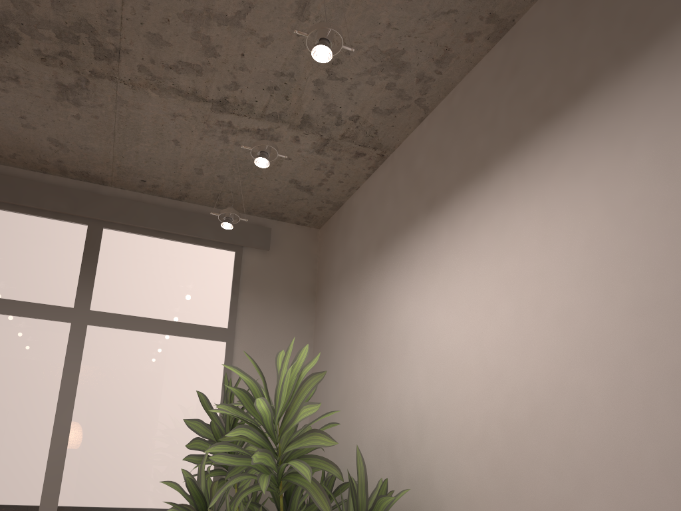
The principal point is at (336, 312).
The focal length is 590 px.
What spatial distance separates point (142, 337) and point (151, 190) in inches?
41.2

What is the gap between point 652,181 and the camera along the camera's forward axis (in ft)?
5.66

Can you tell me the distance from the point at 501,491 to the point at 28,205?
3.41m

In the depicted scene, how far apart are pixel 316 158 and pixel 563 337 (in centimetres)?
215

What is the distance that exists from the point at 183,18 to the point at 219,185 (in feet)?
5.03

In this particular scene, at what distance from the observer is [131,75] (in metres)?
2.95

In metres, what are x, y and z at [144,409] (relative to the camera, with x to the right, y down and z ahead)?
(-1.26, 0.64, 3.87)

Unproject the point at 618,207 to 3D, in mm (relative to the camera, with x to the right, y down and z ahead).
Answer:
(880, -326, 1828)

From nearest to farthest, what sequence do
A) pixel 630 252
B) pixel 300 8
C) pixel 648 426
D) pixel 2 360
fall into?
pixel 648 426, pixel 630 252, pixel 300 8, pixel 2 360

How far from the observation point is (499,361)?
7.47 ft

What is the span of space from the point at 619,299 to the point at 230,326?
2920 mm

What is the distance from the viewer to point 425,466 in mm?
2676

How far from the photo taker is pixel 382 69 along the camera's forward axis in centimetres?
282

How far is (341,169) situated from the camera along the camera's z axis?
3751 mm

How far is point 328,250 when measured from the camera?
4409mm

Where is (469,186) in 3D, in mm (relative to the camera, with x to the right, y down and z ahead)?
(606, -571, 2662)

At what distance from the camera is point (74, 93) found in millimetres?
3113

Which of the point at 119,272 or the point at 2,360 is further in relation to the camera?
the point at 119,272

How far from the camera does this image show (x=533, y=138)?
2278 millimetres

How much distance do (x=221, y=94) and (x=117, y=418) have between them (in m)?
2.12

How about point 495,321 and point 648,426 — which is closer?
point 648,426

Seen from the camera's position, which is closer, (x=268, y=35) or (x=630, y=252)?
(x=630, y=252)

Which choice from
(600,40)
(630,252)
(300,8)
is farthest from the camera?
(300,8)
